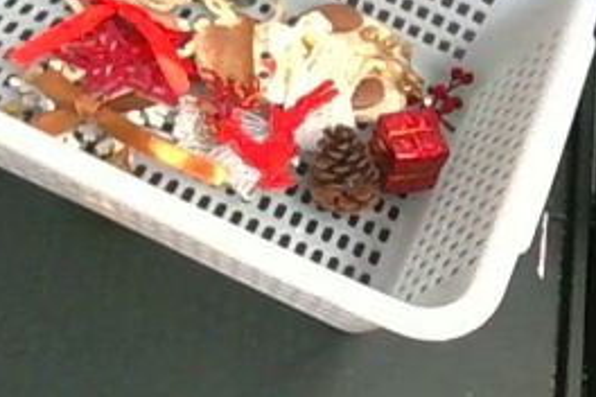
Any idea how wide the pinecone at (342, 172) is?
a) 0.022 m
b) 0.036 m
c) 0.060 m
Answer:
b) 0.036 m
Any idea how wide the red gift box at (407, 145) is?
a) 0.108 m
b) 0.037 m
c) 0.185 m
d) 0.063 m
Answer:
b) 0.037 m
